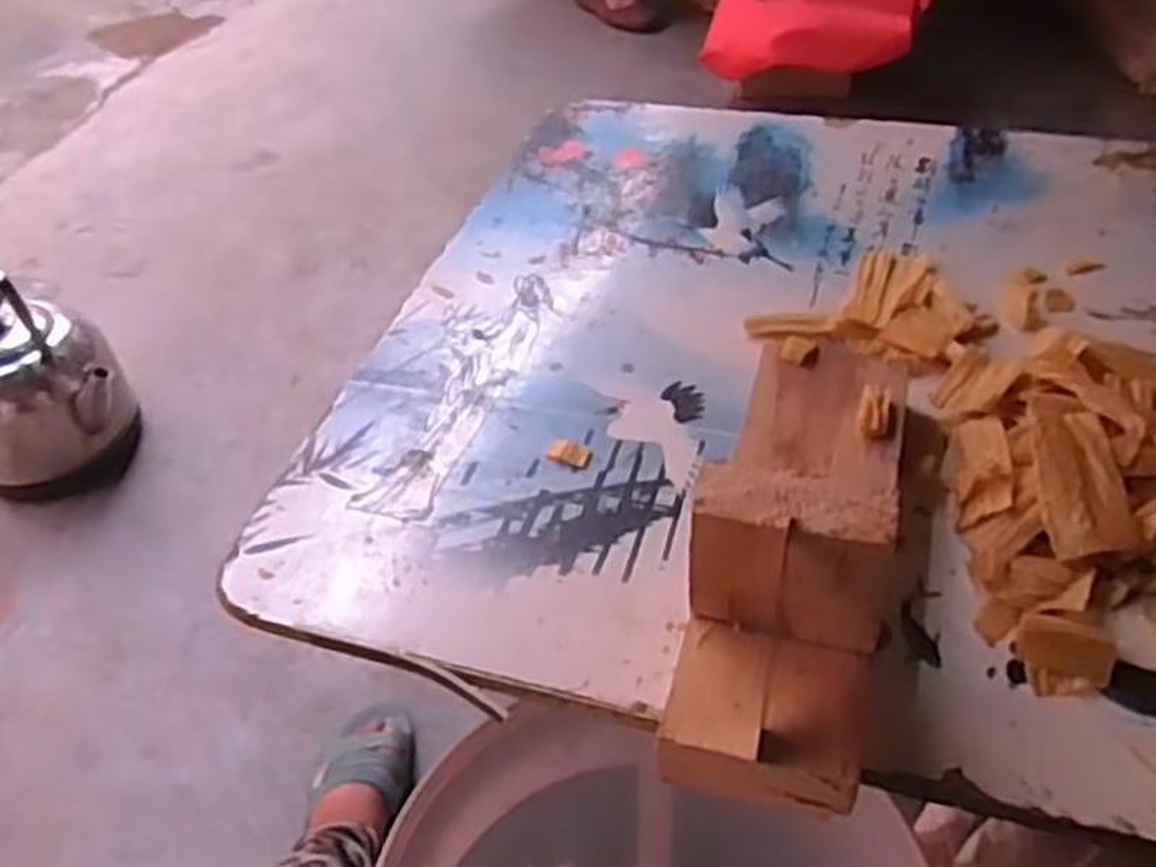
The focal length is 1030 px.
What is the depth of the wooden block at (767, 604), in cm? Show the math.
Edges: (822, 344), (752, 798)
Real span ~ 22.3 cm
Span in the image = sqrt((822 - 752)**2 + (798 - 344)**2) = 459 px
Distance from the camera = focal length * real span / span in the image = 1030 * 22.3 / 459 = 50.0 cm
